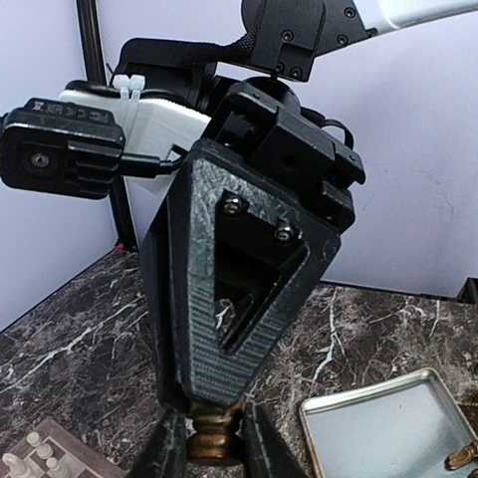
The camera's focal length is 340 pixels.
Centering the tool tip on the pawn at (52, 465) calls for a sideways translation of 14 cm to the left.
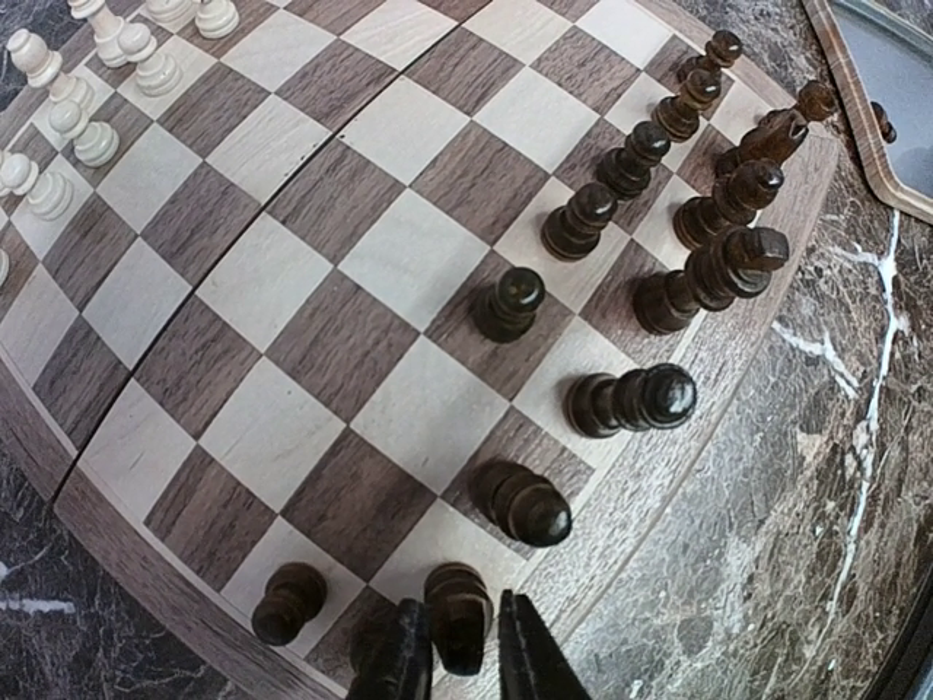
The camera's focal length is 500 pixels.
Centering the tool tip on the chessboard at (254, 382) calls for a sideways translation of 6 cm to the left.
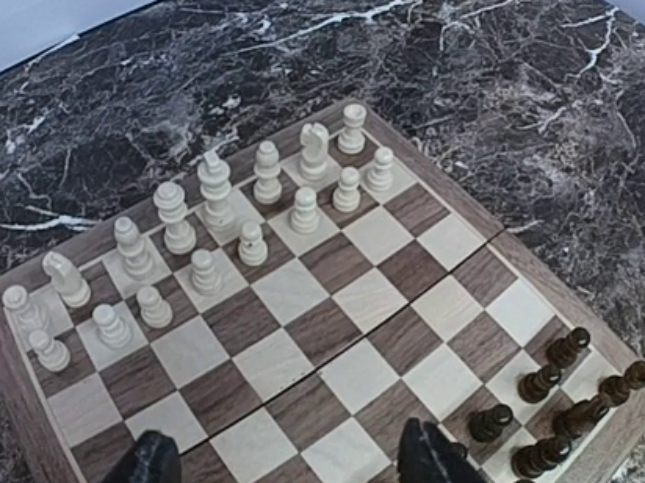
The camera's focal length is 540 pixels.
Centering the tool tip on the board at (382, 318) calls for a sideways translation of 5 cm to the right.
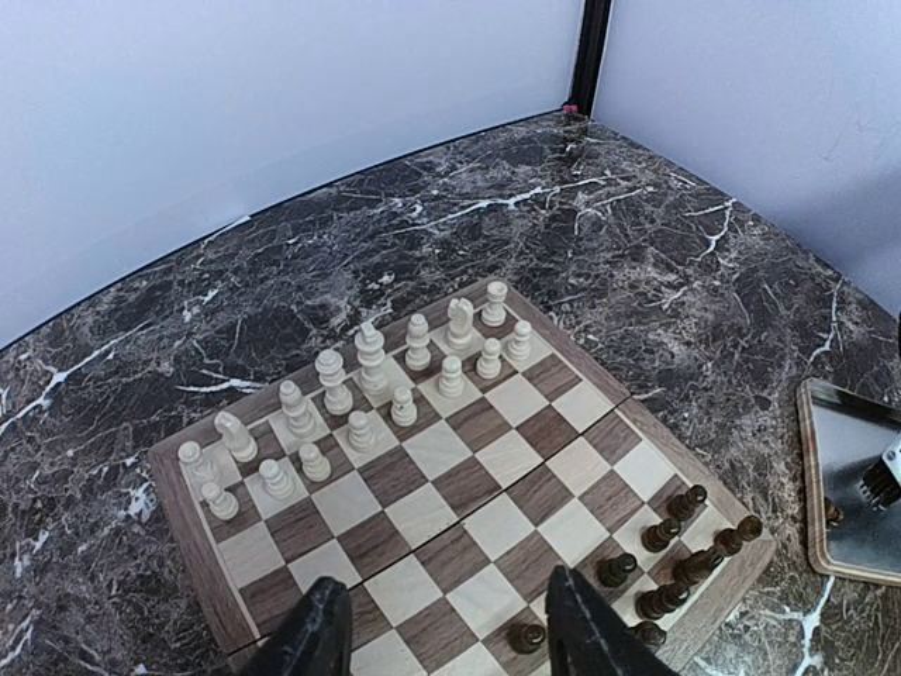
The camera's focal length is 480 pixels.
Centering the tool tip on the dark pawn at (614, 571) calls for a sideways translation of 8 cm to the right.
